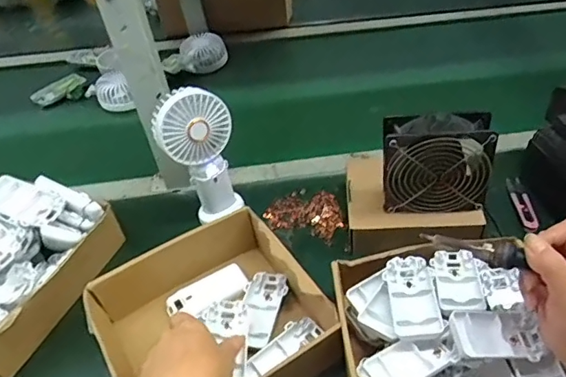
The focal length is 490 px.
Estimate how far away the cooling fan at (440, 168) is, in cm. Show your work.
Endpoints: (382, 162), (493, 162)
Physical size ≈ 12.7 cm
Size in the image = 493 − 382 = 111 px
Distance from the camera = focal length × physical size ÷ size in the image = 490 × 12.7 ÷ 111 = 56.1 cm
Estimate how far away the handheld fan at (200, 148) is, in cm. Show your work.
Endpoints: (174, 89), (234, 211)
Physical size ≈ 17.2 cm
Size in the image = √((234 − 174)² + (211 − 89)²) = 136 px
Distance from the camera = focal length × physical size ÷ size in the image = 490 × 17.2 ÷ 136 = 62.0 cm
